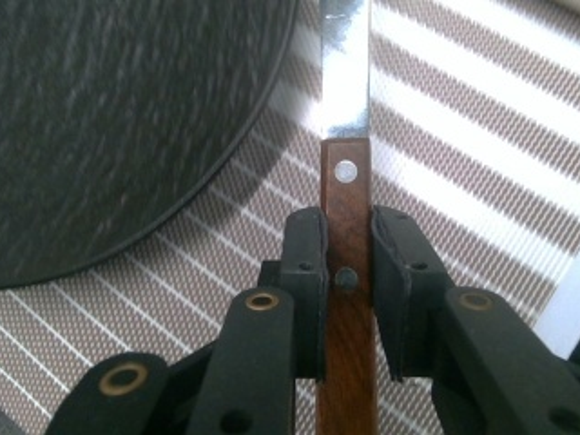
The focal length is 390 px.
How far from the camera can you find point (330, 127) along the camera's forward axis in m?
0.095

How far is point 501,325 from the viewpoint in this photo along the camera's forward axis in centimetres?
6.2

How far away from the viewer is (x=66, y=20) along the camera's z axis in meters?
0.160

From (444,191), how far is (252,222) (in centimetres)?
6.9

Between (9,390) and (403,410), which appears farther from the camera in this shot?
(9,390)

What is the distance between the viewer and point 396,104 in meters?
0.141

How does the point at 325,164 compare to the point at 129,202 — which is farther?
the point at 129,202

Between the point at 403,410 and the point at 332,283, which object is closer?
the point at 332,283

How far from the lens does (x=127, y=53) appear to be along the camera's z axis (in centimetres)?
15.2

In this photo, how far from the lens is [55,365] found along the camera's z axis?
147 millimetres

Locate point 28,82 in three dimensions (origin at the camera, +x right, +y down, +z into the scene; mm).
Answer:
(-103, -53, 158)

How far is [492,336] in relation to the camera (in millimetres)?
59

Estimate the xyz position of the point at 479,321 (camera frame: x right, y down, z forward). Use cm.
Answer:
(3.1, 1.7, 6.3)

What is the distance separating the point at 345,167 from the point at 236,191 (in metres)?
0.063

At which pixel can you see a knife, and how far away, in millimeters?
(345, 209), 92 millimeters

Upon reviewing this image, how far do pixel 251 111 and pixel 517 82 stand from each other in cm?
9.4

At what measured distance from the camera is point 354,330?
89 mm

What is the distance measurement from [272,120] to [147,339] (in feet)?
0.302
